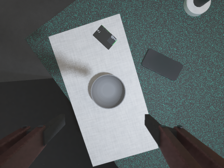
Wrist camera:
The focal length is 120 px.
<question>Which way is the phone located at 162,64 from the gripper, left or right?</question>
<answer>Confirmed: right.</answer>
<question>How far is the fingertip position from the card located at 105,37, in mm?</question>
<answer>Close to 394 mm.</answer>
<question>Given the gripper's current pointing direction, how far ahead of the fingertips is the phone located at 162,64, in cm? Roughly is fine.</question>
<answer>Roughly 33 cm ahead of the tips.</answer>
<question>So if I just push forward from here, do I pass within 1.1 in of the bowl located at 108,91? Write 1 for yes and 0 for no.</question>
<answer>1</answer>
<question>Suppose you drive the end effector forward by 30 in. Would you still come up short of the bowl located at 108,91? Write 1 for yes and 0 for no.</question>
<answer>0</answer>
